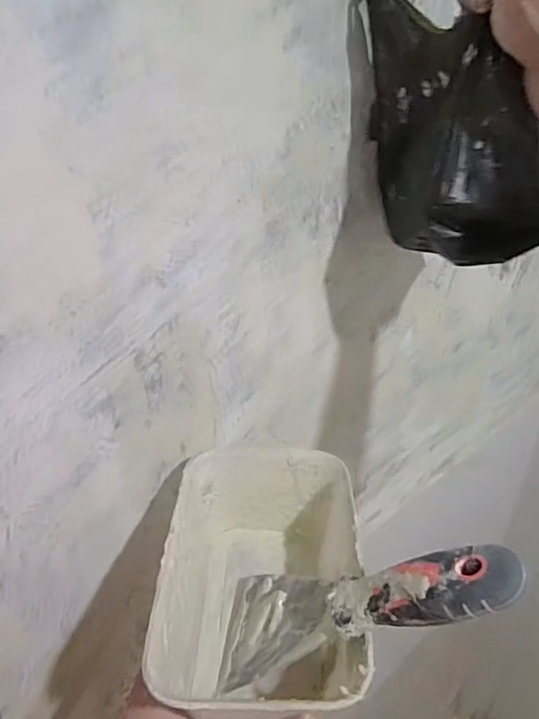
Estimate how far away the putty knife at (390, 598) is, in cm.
29.8
